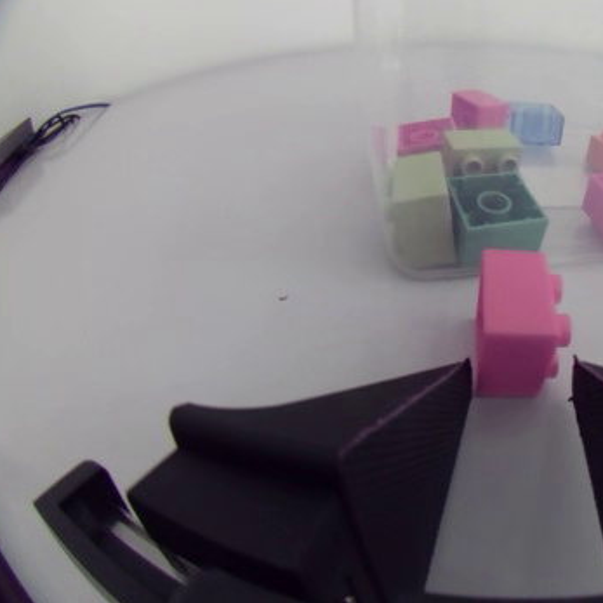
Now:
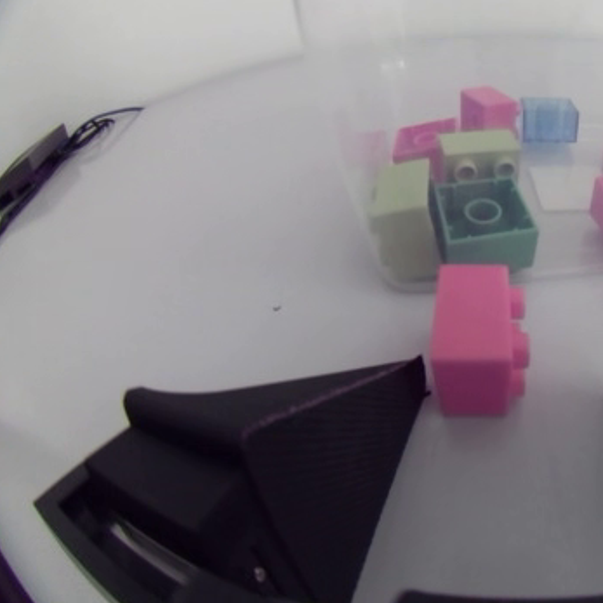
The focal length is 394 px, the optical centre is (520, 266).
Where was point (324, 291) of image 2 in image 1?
[332, 280]
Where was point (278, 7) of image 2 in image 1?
[251, 5]
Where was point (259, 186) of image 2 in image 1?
[246, 180]
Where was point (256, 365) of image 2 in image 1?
[267, 357]
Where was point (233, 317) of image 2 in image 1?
[235, 308]
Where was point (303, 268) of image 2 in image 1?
[306, 259]
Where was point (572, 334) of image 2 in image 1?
[579, 316]
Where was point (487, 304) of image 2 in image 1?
[526, 280]
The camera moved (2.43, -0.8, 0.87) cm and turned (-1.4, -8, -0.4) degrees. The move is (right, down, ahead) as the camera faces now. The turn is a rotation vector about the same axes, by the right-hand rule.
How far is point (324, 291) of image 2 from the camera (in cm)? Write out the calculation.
Match in image 1: (332, 280)
Lens distortion: too large to triangulate
Depth: about 14.1 cm
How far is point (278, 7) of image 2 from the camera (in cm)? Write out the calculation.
Match in image 1: (251, 5)
Lens distortion: too large to triangulate
Depth: about 38.3 cm
